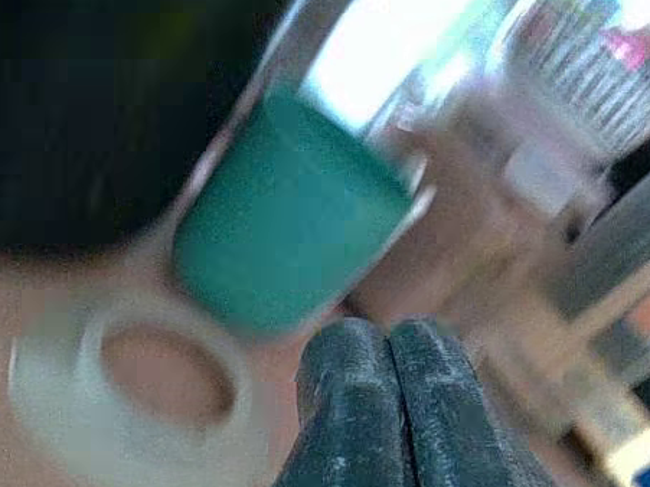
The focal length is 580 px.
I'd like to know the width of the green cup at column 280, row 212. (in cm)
7.6

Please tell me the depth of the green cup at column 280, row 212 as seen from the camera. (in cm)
21.7

